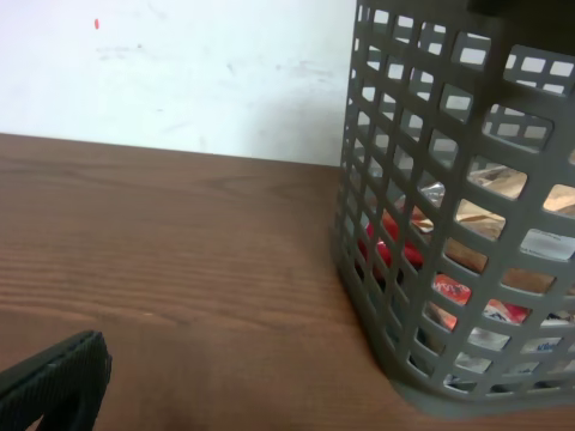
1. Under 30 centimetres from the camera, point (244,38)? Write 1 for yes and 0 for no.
0
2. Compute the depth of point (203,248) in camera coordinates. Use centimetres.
It's roughly 40.2 centimetres from the lens.
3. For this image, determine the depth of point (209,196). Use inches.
It's roughly 19.5 inches from the lens.
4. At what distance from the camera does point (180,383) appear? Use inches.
It's 10.5 inches away.
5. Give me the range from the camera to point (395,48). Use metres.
Looks like 0.230 metres.
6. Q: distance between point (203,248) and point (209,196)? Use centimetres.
Just about 10.9 centimetres.
